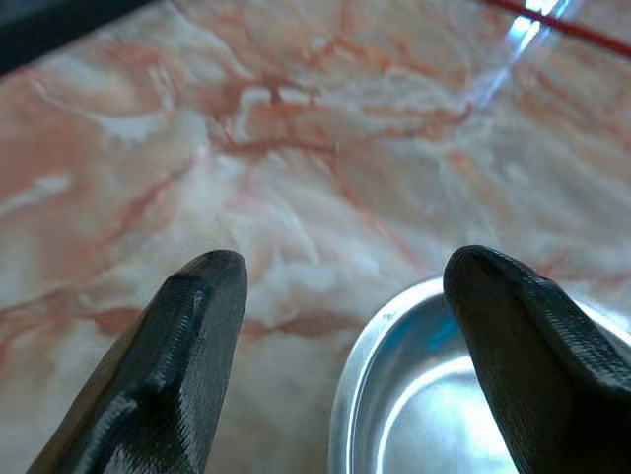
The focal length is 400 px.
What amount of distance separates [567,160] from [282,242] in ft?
1.044

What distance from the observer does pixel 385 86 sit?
0.393 metres

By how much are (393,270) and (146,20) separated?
0.320 m

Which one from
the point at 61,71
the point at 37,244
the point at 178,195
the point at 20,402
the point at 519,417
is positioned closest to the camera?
the point at 519,417

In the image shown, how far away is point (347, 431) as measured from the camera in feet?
0.427

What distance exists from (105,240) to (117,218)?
15 millimetres

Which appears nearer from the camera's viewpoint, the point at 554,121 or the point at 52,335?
the point at 52,335

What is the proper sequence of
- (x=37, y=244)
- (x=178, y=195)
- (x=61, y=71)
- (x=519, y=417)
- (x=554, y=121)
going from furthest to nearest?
(x=554, y=121) > (x=61, y=71) > (x=178, y=195) > (x=37, y=244) > (x=519, y=417)

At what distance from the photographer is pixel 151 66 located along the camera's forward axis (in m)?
0.315

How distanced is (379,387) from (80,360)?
124 millimetres

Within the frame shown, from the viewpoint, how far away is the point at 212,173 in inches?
10.00

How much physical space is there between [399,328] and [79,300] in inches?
5.64

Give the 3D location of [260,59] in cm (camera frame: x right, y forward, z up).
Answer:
(-5.4, 36.4, 16.0)

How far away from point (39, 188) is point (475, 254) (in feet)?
0.742

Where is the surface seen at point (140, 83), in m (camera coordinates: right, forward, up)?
(-0.134, 0.297, 0.113)

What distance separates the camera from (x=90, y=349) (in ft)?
0.550

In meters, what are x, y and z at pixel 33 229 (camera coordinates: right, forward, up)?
(-0.143, 0.198, 0.003)

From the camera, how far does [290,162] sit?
0.921ft

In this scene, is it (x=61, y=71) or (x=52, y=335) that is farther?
(x=61, y=71)

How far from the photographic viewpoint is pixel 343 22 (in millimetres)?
476

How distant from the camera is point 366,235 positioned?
0.831 feet

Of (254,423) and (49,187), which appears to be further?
(49,187)

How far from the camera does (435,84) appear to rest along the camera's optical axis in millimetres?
424
